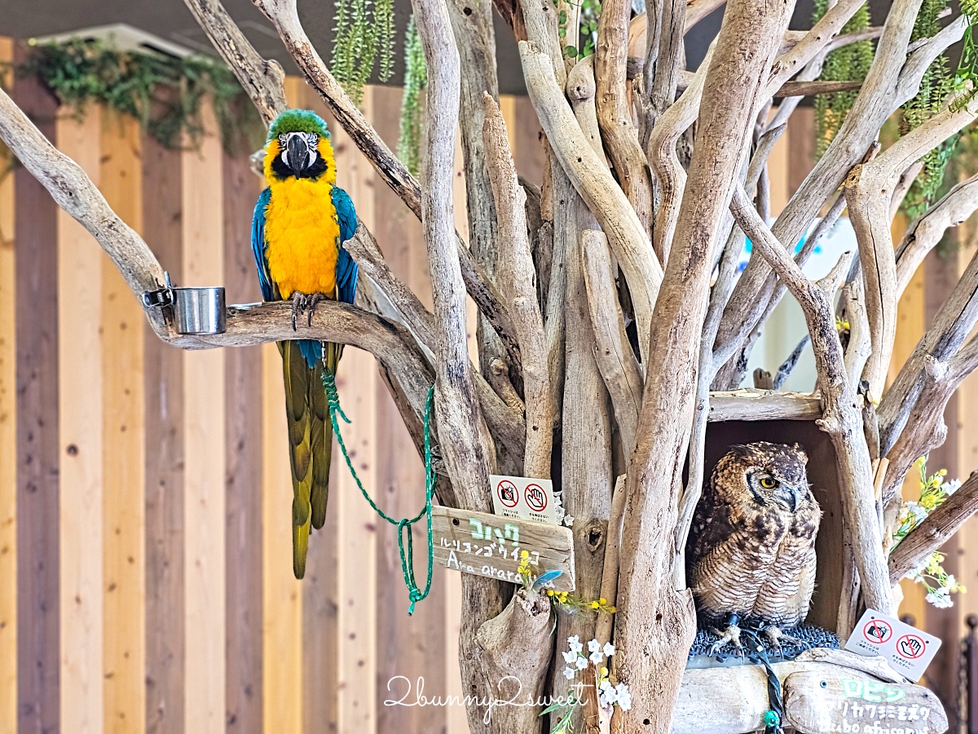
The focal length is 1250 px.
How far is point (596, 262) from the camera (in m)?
1.972
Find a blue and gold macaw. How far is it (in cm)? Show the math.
Pixel: (306, 278)
Endpoints: (298, 109), (302, 576)
Span in the image = √((302 - 298)² + (576 - 109)²) = 467 px
True span ≈ 89.1 cm
Distance = focal length × true span / span in the image = 1250 × 89.1 / 467 = 238.5 cm
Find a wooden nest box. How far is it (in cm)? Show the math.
Pixel: (821, 470)
Endpoints: (750, 390), (836, 630)
Span in the image = √((836 - 750)² + (630 - 390)²) = 255 px
True span ≈ 44.5 cm
Distance = focal length × true span / span in the image = 1250 × 44.5 / 255 = 218.1 cm
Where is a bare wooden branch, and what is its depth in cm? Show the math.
Pixel: (833, 406)
Endpoints: (742, 189), (889, 612)
Span in the image = √((889 - 742)² + (612 - 189)²) = 448 px
True span ≈ 74.0 cm
Distance = focal length × true span / span in the image = 1250 × 74.0 / 448 = 206.5 cm
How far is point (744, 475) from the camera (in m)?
2.096
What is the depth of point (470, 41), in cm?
218.3
